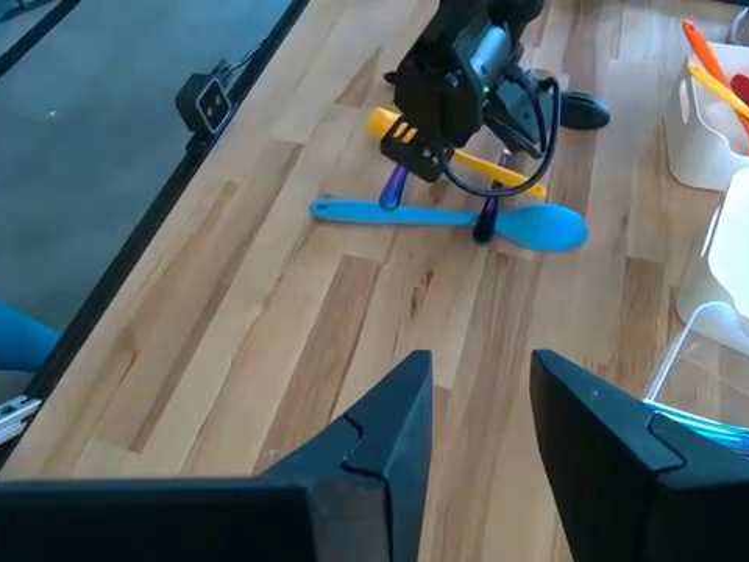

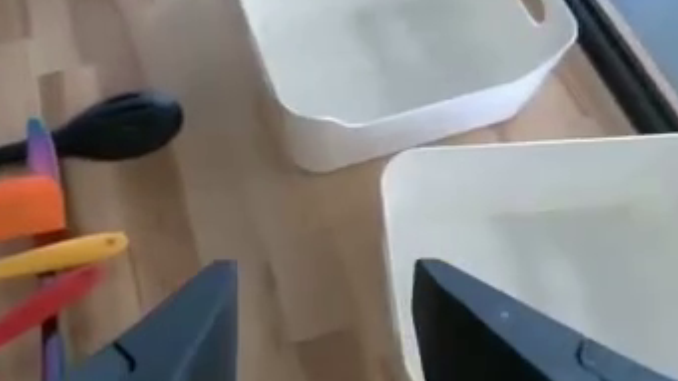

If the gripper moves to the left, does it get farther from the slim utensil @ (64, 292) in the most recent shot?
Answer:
No.
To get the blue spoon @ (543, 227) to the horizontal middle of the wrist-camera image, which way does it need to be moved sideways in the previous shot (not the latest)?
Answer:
left
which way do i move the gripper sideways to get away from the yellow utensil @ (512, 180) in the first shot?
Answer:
left
